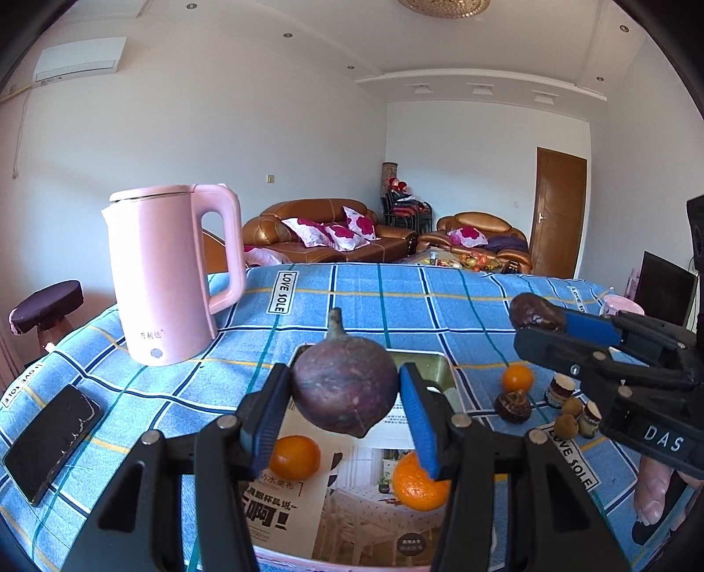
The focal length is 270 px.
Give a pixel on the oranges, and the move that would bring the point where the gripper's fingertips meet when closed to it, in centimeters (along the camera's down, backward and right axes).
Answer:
[293, 458], offset (7.0, -2.5, -3.4)

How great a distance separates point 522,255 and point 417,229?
1579 millimetres

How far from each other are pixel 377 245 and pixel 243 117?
6.406 ft

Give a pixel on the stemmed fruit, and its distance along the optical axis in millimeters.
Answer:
(344, 391), 99 millimeters

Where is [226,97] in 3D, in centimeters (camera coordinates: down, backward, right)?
(-189.8, -178.9, -109.3)

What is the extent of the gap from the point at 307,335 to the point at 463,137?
176.82 inches

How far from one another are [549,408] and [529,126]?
4611mm

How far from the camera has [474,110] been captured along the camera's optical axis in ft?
10.29

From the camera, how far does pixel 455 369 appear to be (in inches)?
11.37

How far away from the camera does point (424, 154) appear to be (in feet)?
12.64

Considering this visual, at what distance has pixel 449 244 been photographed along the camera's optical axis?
3094 mm

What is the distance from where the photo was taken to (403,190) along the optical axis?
3903 millimetres

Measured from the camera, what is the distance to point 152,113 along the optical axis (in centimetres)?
131.0

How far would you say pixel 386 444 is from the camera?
199 millimetres

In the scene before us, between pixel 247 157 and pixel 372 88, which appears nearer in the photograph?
pixel 247 157

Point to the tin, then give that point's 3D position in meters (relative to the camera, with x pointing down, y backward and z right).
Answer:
[445,365], at (0.061, -0.240, 0.096)

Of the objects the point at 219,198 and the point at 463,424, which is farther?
the point at 219,198

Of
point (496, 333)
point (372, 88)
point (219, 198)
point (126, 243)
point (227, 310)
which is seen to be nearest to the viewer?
point (126, 243)

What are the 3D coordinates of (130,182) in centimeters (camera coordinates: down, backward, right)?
(-89.3, -140.4, -161.0)

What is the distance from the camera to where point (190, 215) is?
0.27 m
